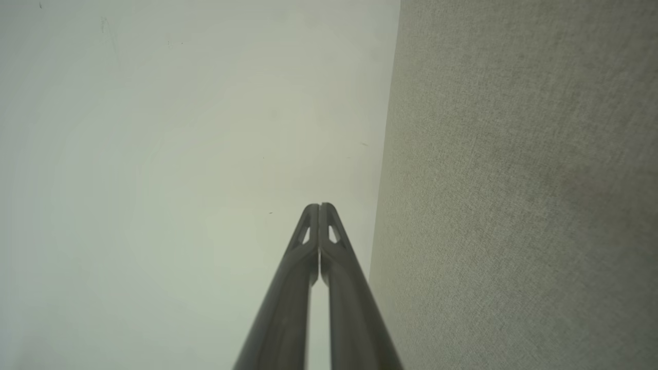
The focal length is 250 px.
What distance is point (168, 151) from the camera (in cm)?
37.2

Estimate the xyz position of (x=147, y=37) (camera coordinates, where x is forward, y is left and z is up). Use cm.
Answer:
(31.6, 23.6, 21.7)

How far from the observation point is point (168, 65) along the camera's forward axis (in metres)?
0.33

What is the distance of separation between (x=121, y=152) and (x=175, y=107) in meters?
0.11

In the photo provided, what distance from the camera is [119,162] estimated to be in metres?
0.37

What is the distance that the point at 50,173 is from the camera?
1.213 ft

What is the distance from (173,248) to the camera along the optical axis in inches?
17.28

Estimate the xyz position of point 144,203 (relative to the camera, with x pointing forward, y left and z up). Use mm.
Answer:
(395, 294, 2)

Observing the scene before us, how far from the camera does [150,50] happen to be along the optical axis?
1.044 feet

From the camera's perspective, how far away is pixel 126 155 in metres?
0.36

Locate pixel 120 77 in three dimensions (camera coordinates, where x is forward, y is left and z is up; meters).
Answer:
(0.326, 0.280, 0.171)

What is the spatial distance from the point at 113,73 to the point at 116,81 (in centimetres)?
1.3

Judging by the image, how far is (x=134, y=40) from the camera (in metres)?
0.32

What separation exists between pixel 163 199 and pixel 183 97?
0.16 meters

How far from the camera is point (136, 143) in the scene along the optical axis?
0.36 metres
